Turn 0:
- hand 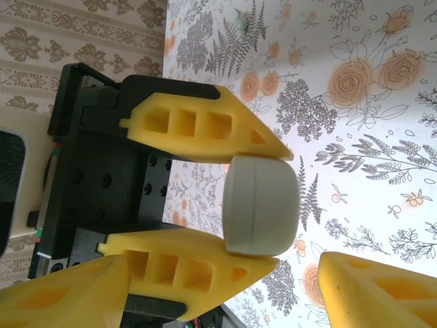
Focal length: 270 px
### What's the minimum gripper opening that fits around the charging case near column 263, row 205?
To grasp the charging case near column 263, row 205, the gripper must open about 2.6 cm.

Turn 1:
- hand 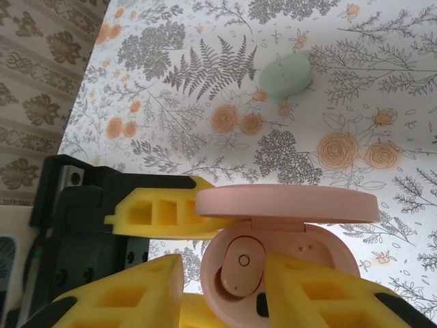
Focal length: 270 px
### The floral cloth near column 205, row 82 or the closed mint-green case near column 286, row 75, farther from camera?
Ranking the floral cloth near column 205, row 82 and the closed mint-green case near column 286, row 75 by depth, the farther comes out as the floral cloth.

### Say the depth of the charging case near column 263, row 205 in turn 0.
Measured from the camera, the charging case near column 263, row 205 in turn 0 is 8.8 cm away.

